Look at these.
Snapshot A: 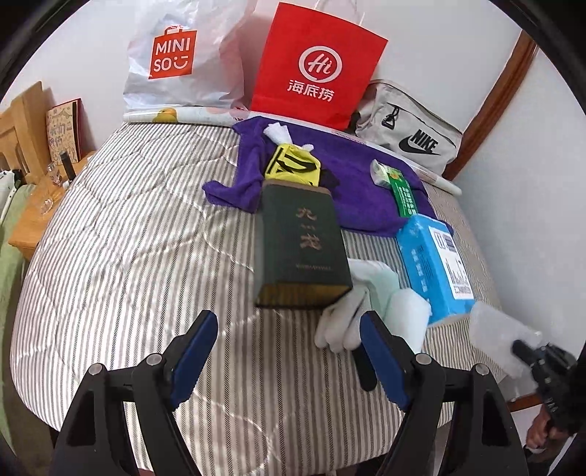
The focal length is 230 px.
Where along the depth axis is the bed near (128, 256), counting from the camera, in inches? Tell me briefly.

About 7.8 inches.

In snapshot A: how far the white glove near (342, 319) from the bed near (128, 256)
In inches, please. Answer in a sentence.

That's roughly 9.1 inches.

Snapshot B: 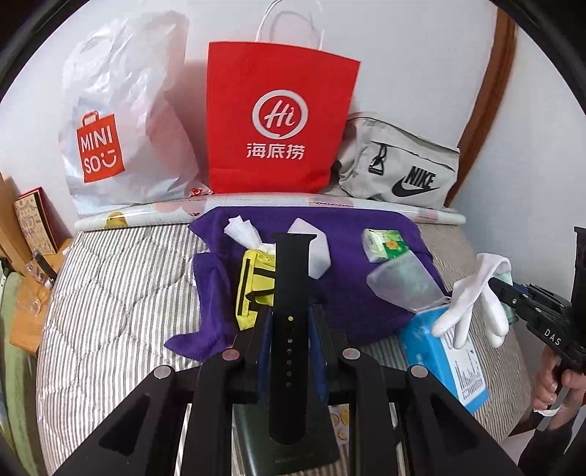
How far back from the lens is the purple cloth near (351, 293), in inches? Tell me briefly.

About 11.9 inches from the camera.

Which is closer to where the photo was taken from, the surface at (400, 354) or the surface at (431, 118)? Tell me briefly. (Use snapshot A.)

the surface at (400, 354)

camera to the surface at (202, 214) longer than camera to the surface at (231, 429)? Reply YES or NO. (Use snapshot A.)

YES

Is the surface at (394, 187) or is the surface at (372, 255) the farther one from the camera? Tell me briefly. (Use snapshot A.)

The surface at (394, 187), I'd say.

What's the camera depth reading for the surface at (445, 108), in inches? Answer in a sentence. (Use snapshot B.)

I'd say 16.3 inches.

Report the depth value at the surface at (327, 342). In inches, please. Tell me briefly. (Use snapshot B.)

Roughly 3.4 inches from the viewpoint.

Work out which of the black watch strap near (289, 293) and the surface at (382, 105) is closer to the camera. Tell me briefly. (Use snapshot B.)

The black watch strap near (289, 293).

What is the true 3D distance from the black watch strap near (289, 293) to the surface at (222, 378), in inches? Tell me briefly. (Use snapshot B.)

approx 2.9 inches

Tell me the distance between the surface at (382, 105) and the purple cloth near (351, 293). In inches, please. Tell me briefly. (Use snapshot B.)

Looks like 17.4 inches.

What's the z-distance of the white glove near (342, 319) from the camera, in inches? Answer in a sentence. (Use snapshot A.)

I'd estimate 7.9 inches.

